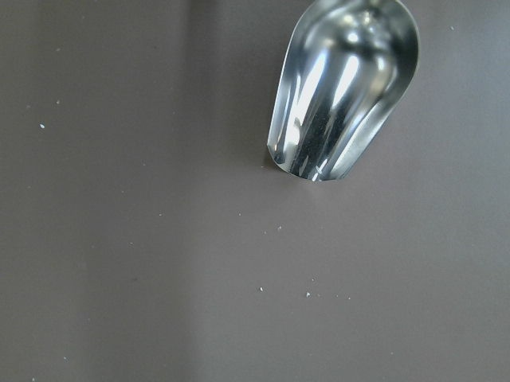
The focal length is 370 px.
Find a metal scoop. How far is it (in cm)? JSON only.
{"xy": [351, 60], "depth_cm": 29.0}
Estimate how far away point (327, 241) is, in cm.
31.8
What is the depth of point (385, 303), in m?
0.324
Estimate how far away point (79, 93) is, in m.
0.302
